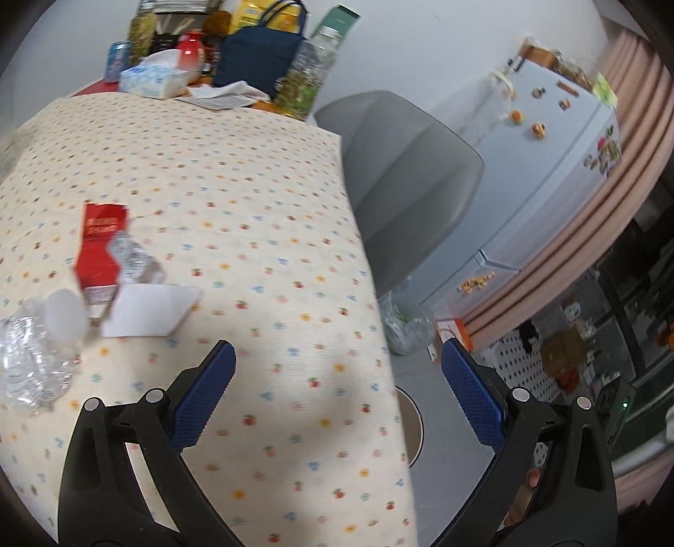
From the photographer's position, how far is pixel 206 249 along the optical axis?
0.207 metres

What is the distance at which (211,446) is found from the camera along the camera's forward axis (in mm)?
117

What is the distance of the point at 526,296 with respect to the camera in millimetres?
1087

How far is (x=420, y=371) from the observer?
118.0 centimetres

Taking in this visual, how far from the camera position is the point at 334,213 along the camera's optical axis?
0.328 m

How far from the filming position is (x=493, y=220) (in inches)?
34.55

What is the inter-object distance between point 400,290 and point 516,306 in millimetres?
664

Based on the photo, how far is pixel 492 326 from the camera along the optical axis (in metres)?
1.252

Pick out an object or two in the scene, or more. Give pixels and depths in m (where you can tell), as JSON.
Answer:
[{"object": "crushed clear bottle", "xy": [34, 366]}, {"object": "dotted tablecloth", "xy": [261, 219], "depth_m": 0.261}, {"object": "tissue box", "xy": [151, 80]}, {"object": "fridge", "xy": [547, 168], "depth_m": 0.648}, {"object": "torn red wrapper", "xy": [98, 244]}, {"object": "white card", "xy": [151, 312], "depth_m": 0.139}]

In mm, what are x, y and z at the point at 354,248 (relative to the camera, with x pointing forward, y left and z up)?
(300, -21, 24)

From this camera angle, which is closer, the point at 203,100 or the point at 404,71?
the point at 203,100

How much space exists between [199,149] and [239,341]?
27.0cm

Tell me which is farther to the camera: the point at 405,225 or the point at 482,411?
the point at 405,225

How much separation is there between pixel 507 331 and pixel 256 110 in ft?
4.925

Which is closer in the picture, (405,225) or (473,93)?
(405,225)

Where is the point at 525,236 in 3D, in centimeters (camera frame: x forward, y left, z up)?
(83.8, -76.4, 13.4)

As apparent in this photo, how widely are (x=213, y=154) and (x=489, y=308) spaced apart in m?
1.480

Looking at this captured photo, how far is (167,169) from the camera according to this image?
0.241 meters
